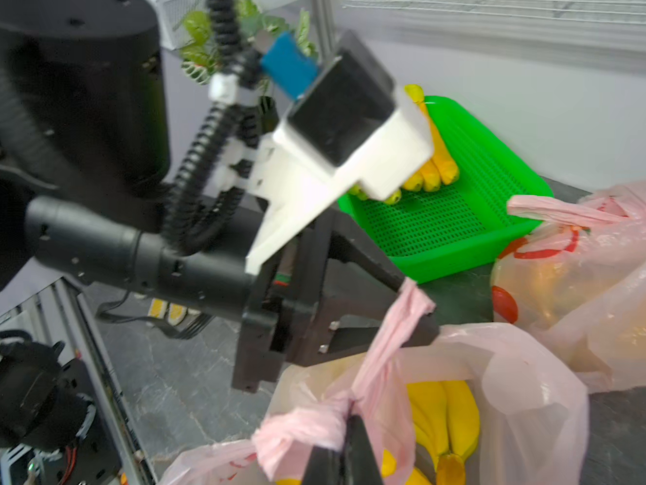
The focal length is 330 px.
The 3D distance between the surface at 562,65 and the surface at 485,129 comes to 132 millimetres.
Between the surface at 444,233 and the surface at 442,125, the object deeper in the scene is the surface at 442,125.
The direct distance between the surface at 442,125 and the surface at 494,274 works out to 331 millimetres.
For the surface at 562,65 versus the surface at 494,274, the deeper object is the surface at 562,65.
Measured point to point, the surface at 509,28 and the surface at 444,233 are 317 millimetres apart.
